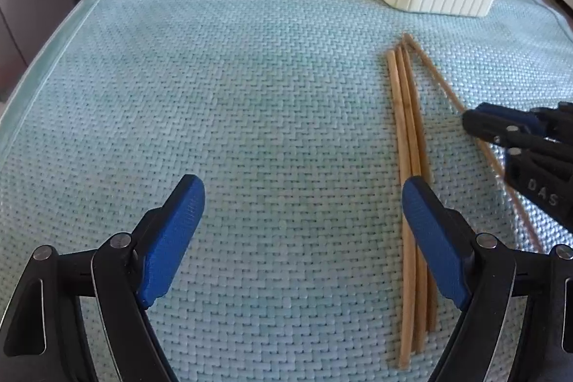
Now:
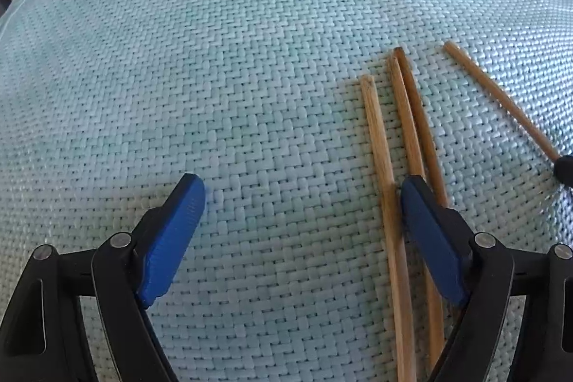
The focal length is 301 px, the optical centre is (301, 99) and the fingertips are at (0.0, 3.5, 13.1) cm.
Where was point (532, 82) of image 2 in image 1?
[493, 87]
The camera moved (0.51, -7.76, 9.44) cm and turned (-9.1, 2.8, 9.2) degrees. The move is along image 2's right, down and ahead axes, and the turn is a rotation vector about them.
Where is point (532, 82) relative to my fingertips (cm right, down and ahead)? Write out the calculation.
Match in image 1: (493, 87)
Lens distortion: too large to triangulate
Depth by eye ~ 15.5 cm
Right of the camera ~ 15.2 cm
Down from the camera ~ -1.1 cm
Offset = (right, down, depth) - fingertips = (15.2, -1.1, 15.5) - (0.0, 3.5, 13.1) = (15.2, -4.6, 2.4) cm
Between the fingers? no
